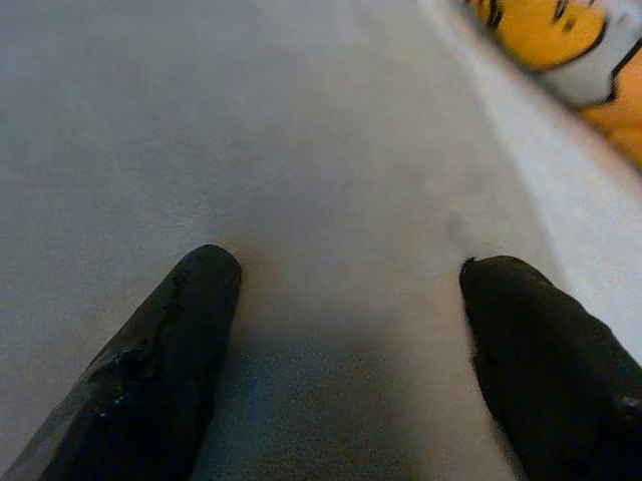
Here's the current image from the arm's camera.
How far is the point at [355, 288] from me, looking through this camera, in cm? Roughly is fine.
Roughly 11 centimetres

Depth of the point at [571, 309] from the viewer, in cm? Roughly is fine.
Roughly 7 centimetres

how far behind the point at [445, 427], depth-wise, is the point at [298, 289], in cm? Roughly is fine.
Roughly 2 centimetres

i need the depth for the point at [314, 252]
Answer in cm. Roughly is fine.
Roughly 11 centimetres

what is distance of the point at [308, 300] to the camera
Answer in cm. Roughly is fine.
Roughly 11 centimetres

the depth at the point at [381, 227], in cm? Roughly is fine.
Roughly 12 centimetres

How far is the point at [298, 289] located from the point at [314, 252], in cm? Roughly is fine.
Roughly 1 centimetre

